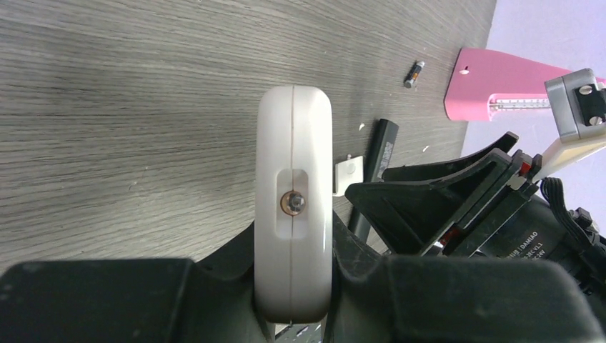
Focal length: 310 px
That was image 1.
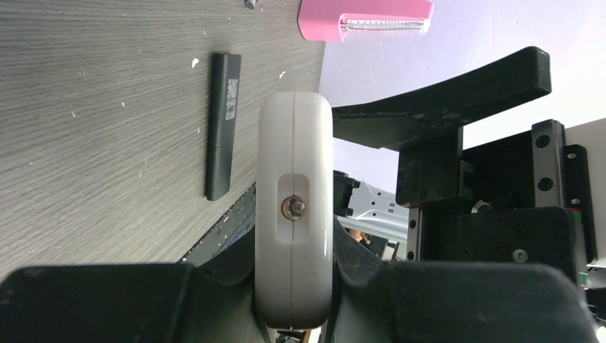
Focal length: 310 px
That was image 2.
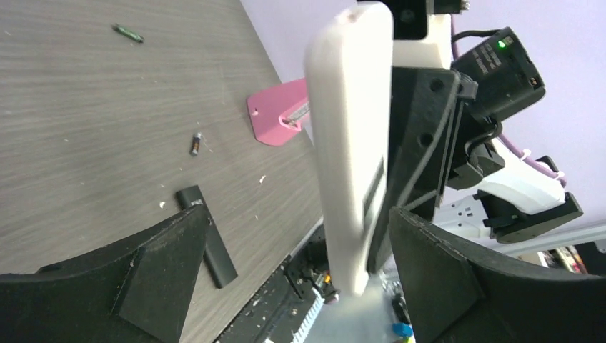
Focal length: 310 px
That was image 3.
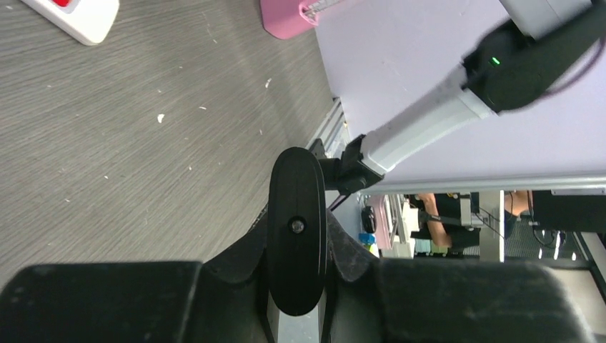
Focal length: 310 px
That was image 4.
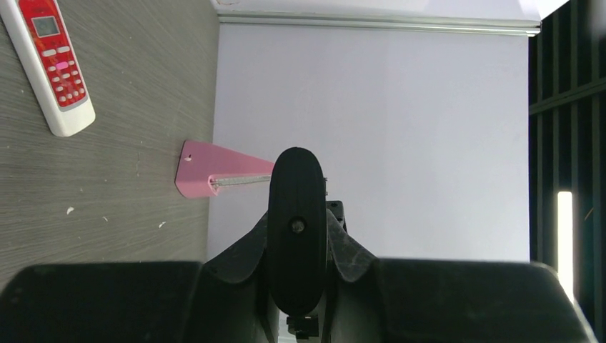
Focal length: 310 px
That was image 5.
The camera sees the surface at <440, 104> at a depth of 90 cm.
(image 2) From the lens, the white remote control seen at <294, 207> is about 7 cm away.
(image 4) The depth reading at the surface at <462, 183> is 82 cm.
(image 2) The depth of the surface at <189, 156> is 29 cm.
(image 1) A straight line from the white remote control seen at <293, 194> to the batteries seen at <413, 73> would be 35 cm long.
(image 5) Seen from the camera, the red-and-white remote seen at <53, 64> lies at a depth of 29 cm.
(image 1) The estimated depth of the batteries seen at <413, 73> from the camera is 38 cm.
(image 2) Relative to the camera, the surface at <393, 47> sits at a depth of 71 cm.
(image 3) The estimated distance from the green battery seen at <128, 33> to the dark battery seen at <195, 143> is 19 cm.
